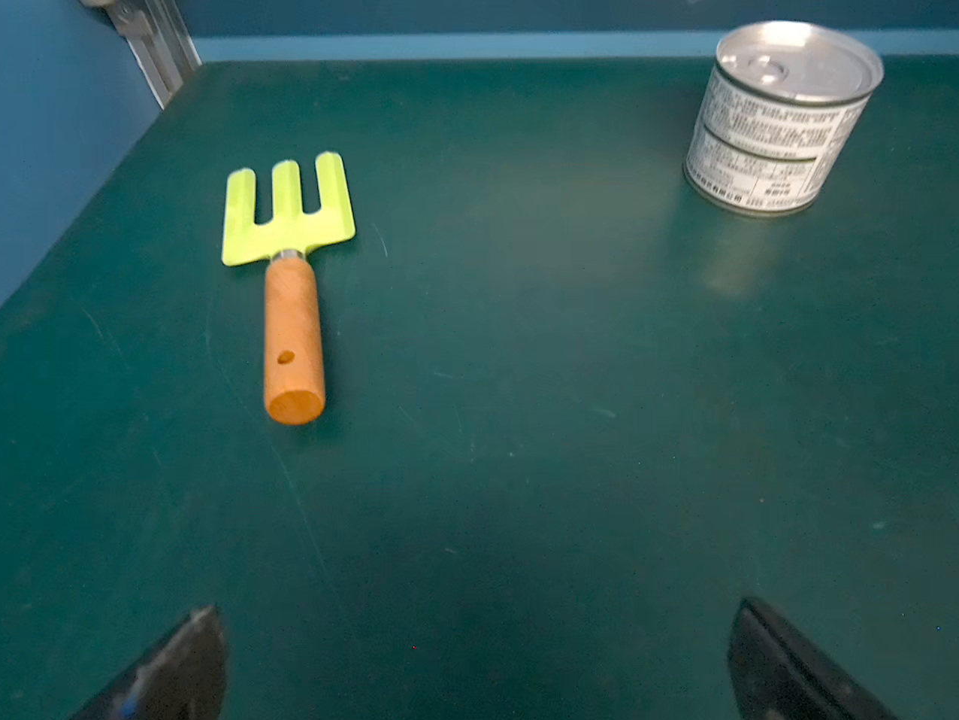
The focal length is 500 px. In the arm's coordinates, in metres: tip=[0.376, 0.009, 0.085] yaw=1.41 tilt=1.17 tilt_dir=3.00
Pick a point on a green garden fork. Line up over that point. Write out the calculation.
Green garden fork: pixel (286, 270)
Going straight down, the gripper lands at: (491, 666)
Error right in the image ≈ -0.092 m
Error up in the image ≈ 0.141 m
Image right, in the arm's axes = (cos(yaw), sin(yaw)) = (cos(1.41), sin(1.41)) = (0.160, 0.987)
Image up, in the arm's axes = (-sin(yaw), cos(yaw)) = (-0.987, 0.160)
Move = error right × image right + error up × image up = -0.092 × (0.160, 0.987) + 0.141 × (-0.987, 0.160) = (-0.154, -0.068) m
New position = tip + move = (0.376, 0.009) + (-0.154, -0.068) = (0.222, -0.059) m
Distance to move = √((-0.154)² + (-0.068)²) = 0.168 m
Lined up already (within 0.02 m)? 0.168 ≥ 0.02, so no
